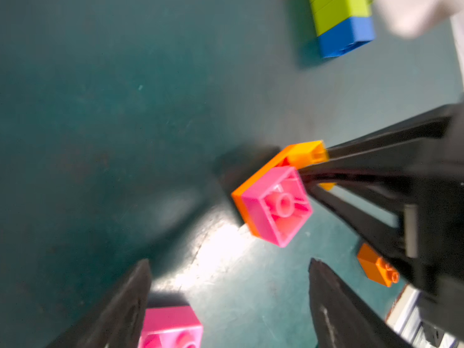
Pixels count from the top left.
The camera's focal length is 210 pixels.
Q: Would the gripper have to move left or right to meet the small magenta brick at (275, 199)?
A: Right, I think.
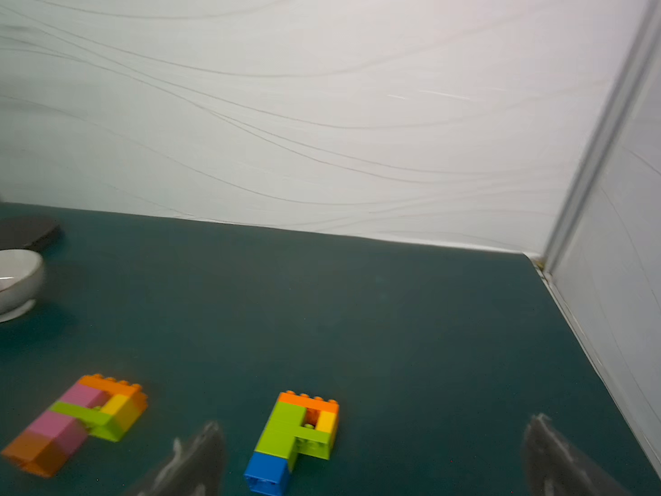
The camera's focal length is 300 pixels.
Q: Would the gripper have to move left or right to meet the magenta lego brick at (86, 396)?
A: Left, I think.
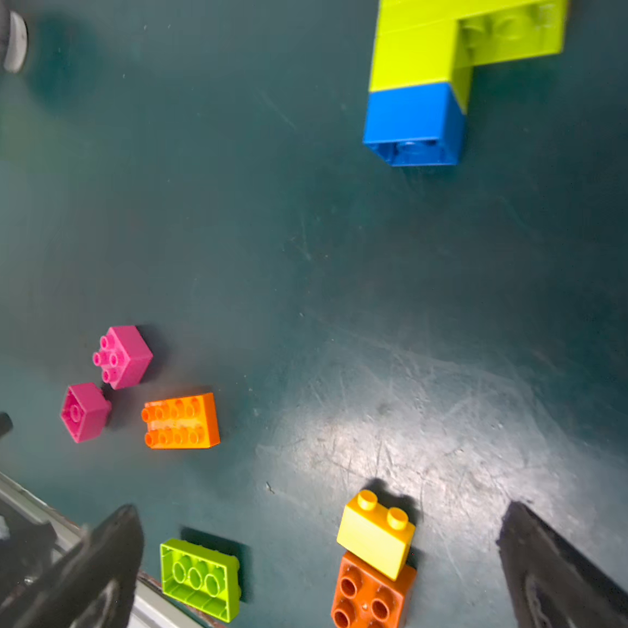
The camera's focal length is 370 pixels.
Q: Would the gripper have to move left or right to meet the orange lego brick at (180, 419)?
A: Left, I think.
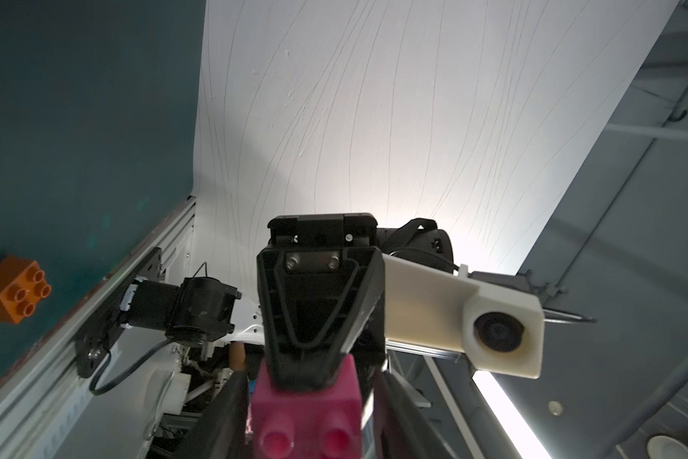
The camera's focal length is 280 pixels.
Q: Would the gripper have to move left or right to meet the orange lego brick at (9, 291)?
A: Left, I think.
